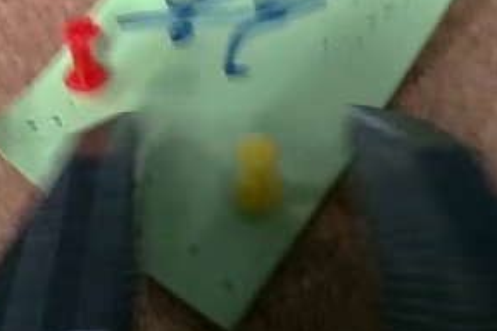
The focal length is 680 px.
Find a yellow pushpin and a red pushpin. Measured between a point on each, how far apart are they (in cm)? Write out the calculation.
Yellow pushpin: pixel (257, 173), depth ≈ 10.5 cm
Red pushpin: pixel (80, 59), depth ≈ 11.1 cm
Gap across the image ≈ 3.3 cm
Depth gap = 11.1 − 10.5 = 0.6 cm
Distance = √(gap across the image² + depth gap²) = √(3.3² + 0.6²) = 3.4 cm
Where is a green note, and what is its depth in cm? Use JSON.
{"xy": [225, 62], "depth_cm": 11.5}
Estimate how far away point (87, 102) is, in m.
0.114
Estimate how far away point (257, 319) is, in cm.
9.5
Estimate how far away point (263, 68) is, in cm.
11.3
